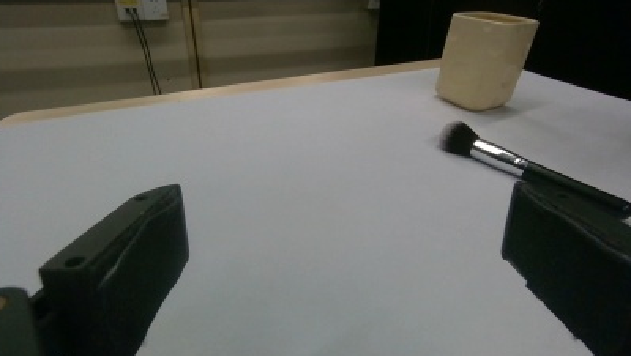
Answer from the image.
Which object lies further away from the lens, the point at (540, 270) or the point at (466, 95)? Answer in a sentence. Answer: Between the point at (540, 270) and the point at (466, 95), the greater distance from the camera belongs to the point at (466, 95).
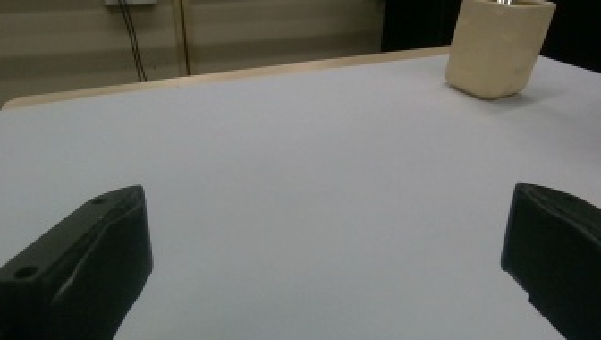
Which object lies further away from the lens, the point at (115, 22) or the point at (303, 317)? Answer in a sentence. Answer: Between the point at (115, 22) and the point at (303, 317), the greater distance from the camera belongs to the point at (115, 22).
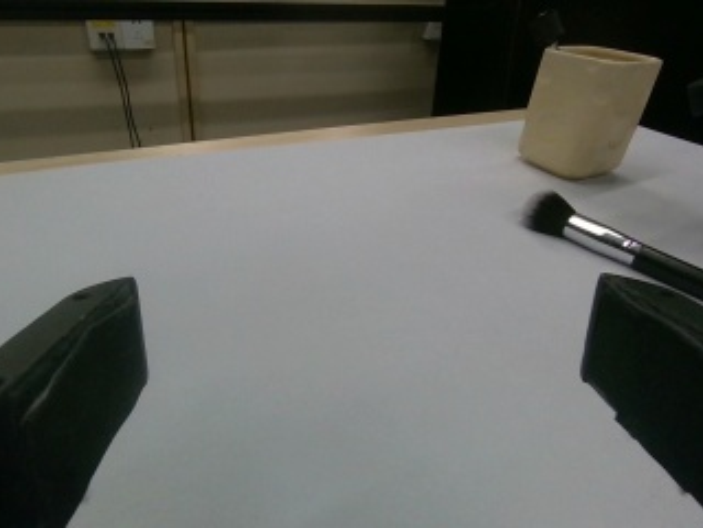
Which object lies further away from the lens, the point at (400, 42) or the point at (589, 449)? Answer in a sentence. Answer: Between the point at (400, 42) and the point at (589, 449), the greater distance from the camera belongs to the point at (400, 42).
